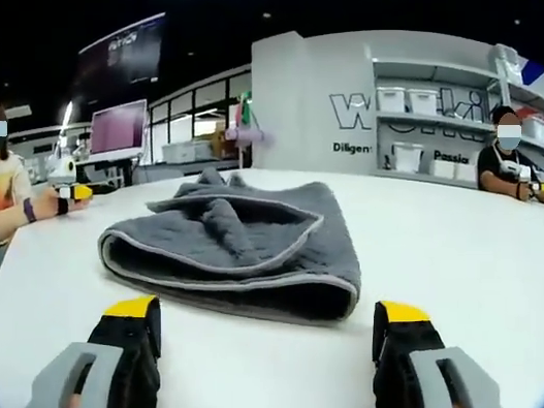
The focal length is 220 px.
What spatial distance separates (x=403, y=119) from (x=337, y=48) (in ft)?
4.69

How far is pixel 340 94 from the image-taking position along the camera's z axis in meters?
2.47

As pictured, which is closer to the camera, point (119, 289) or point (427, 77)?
point (119, 289)

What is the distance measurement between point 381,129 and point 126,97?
2.56 m

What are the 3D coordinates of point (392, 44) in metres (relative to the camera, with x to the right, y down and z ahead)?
(1.577, -2.031, 1.922)

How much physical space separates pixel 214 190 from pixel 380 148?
256.9 cm

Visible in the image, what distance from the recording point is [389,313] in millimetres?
81

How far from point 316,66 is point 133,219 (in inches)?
121.63

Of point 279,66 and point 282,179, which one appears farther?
point 279,66

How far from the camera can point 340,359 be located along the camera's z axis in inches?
3.67

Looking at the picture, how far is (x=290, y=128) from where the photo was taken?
2733mm

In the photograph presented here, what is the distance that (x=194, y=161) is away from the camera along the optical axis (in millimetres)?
2502

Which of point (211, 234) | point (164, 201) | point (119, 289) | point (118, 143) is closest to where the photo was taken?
point (119, 289)

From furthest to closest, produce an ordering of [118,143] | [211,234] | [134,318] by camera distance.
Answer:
[118,143]
[211,234]
[134,318]

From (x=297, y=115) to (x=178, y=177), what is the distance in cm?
167.2

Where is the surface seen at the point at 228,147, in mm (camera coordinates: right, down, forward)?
(-619, -819, 3031)

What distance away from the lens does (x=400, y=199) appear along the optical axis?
0.47 m

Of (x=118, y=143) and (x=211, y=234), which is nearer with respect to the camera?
(x=211, y=234)

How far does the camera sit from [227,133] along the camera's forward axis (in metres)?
2.45

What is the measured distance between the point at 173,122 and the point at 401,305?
5.88 meters

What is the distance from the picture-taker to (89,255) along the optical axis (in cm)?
19.0

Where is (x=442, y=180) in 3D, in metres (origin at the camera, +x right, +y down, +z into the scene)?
(1.620, -0.225, 1.602)

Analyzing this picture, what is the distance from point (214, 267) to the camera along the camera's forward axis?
0.15 metres
